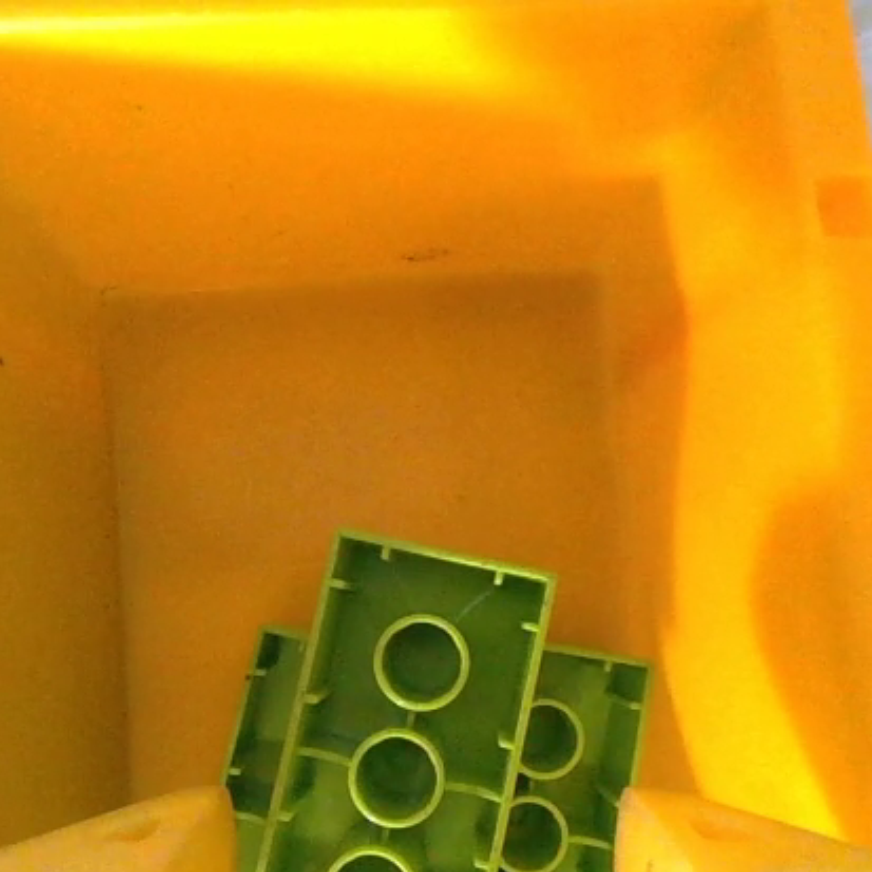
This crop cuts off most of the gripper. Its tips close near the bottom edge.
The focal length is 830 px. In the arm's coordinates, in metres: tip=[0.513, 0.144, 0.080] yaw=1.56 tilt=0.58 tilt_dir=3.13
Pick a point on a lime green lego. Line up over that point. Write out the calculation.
Lime green lego: pixel (429, 769)
Going straight down, the gripper lands at: (426, 793)
Gap right in the picture: about 0.000 m
Gap up in the picture: about 0.003 m
Picture right, in the arm's axes = (cos(yaw), sin(yaw)) = (cos(1.56), sin(1.56)) = (0.011, 1.000)
Picture up, in the arm's axes = (-sin(yaw), cos(yaw)) = (-1.000, 0.011)
Move = gap right * picture right + gap up * picture up = 0.000 * (0.011, 1.000) + 0.003 * (-1.000, 0.011) = (-0.003, 0.000) m
Target = tip + move = (0.513, 0.144) + (-0.003, 0.000) = (0.510, 0.144) m
Length of the move = sqrt((-0.003)^2 + 0.000^2) = 0.003 m
Lined up to begin with (within 0.02 m)? 0.003 < 0.02, so yes
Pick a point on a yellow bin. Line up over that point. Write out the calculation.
Yellow bin: pixel (157, 294)
Going straight down, the gripper lands at: (426, 793)
Gap right in the picture: about -0.053 m
Gap up in the picture: about 0.087 m
Picture right, in the arm's axes = (cos(yaw), sin(yaw)) = (cos(1.56), sin(1.56)) = (0.011, 1.000)
Picture up, in the arm's axes = (-sin(yaw), cos(yaw)) = (-1.000, 0.011)
Move = gap right * picture right + gap up * picture up = -0.053 * (0.011, 1.000) + 0.087 * (-1.000, 0.011) = (-0.088, -0.052) m
Target = tip + move = (0.513, 0.144) + (-0.088, -0.052) = (0.425, 0.092) m
Length of the move = sqrt((-0.088)^2 + (-0.052)^2) = 0.102 m
Lined up to begin with (within 0.02 m)? 0.102 >= 0.02, so no
